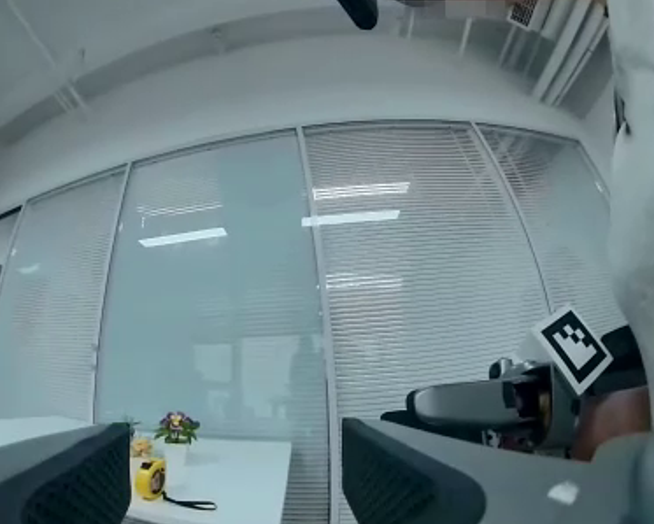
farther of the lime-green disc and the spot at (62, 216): lime-green disc not found
the tape measure depth estimate (metres): 0.315
